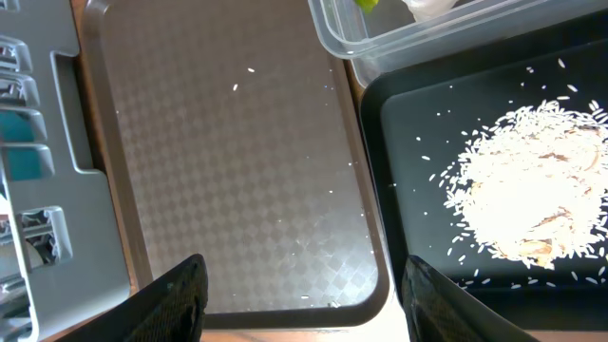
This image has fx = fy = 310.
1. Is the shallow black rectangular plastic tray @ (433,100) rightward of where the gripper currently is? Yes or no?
yes
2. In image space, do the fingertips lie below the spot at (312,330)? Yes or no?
No.
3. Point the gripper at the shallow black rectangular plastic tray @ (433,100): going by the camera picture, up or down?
Nudge it up.
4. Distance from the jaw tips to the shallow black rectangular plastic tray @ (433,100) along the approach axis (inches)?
6.8 in in the pointing direction.
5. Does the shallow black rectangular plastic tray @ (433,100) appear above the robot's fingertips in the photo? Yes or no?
Yes.
